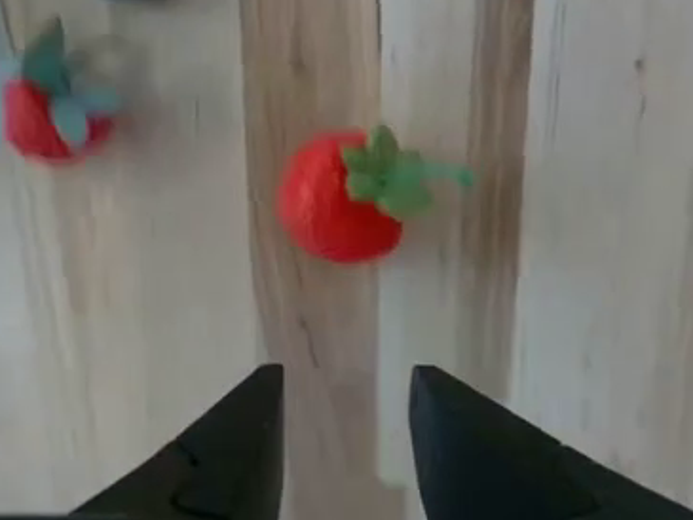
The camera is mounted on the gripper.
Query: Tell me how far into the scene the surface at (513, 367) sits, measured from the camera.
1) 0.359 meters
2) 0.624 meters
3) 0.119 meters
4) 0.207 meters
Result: 4)
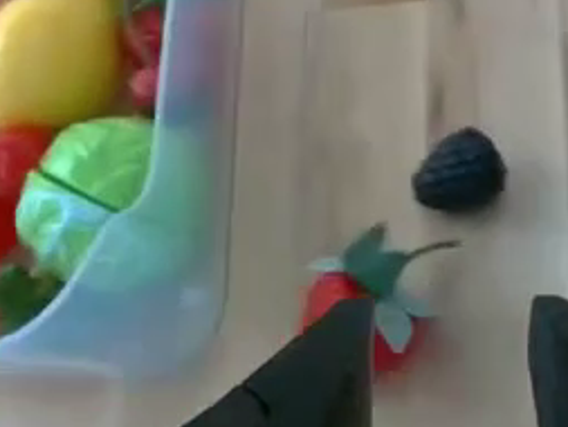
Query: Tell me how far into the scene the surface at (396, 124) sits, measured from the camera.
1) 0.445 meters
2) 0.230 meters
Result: 2)
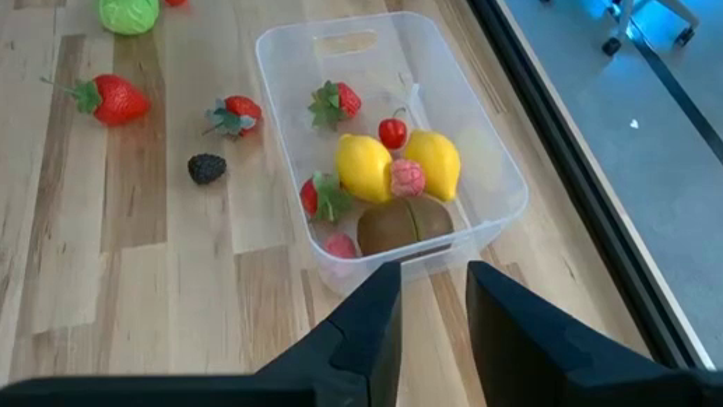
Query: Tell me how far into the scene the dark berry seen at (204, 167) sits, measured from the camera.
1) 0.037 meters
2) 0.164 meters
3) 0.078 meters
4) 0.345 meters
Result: 4)
